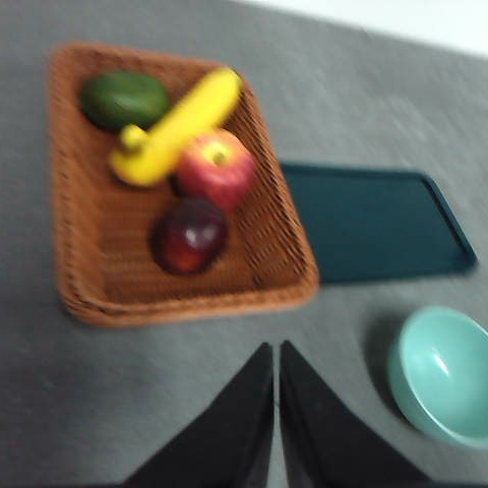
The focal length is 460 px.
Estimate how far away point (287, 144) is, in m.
0.570
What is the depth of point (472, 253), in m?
0.573
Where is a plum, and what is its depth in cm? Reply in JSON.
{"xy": [189, 234], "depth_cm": 35.2}
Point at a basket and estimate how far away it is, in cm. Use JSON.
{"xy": [87, 276], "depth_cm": 33.1}
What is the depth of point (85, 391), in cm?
32.8
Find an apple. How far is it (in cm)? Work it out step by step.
Location: (216, 168)
Edge pixels: (186, 149), (248, 191)
Size in the image = sqrt((248 - 186)^2 + (191 - 149)^2) = 75 px
Actual size ≈ 6.5 cm
Depth = focal length * actual size / size in the image = 460 * 6.5 / 75 = 39.9 cm
